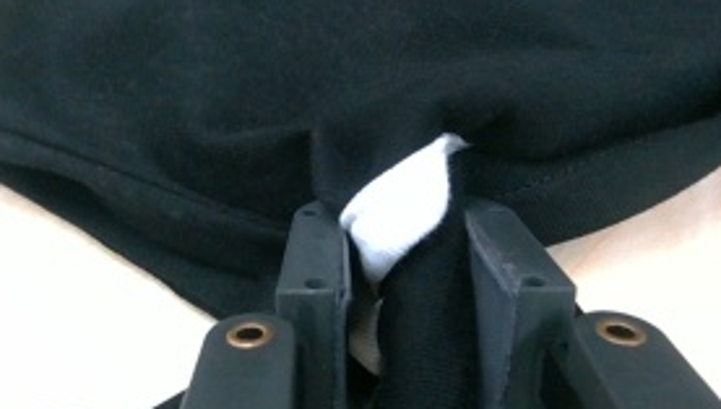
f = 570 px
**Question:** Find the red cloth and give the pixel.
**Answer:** I can't answer that: there isn't a red cloth in the photo.

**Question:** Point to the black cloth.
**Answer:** x=389, y=35

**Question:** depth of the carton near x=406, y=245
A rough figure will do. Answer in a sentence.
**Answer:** I'd need a view that shows the carton, and this one doesn't.

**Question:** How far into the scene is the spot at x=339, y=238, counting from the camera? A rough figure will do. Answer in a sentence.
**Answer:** That's 95 millimetres.

